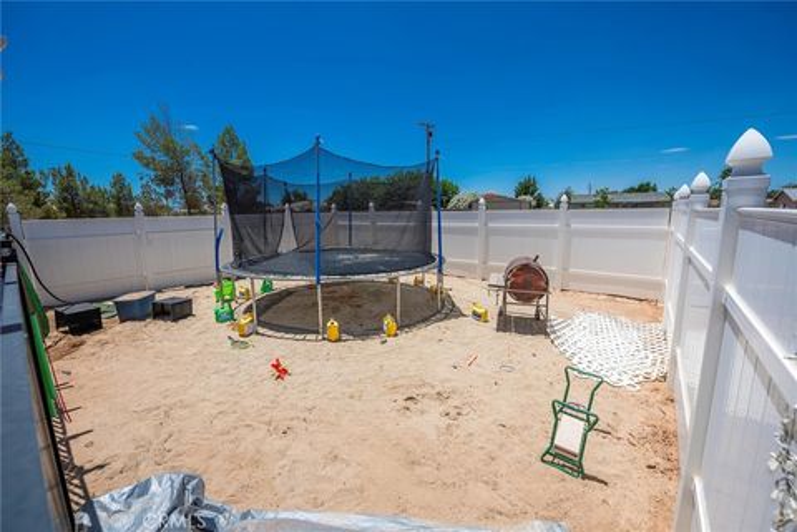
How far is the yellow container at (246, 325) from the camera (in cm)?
514.8
